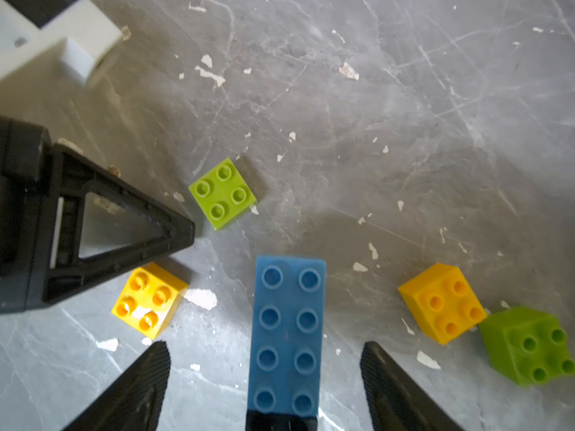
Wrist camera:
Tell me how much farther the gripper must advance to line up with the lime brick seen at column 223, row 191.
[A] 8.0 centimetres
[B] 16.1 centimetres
A
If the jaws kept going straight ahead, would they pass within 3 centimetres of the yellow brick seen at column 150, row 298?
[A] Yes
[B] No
B
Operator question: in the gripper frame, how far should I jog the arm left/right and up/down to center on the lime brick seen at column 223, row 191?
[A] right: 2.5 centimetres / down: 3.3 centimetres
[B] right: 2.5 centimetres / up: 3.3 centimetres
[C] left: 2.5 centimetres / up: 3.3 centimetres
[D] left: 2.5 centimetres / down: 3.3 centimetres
C
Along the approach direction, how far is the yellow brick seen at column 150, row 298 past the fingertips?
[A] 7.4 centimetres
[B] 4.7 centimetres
B
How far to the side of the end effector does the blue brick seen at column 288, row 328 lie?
Right: 1.0 centimetres.
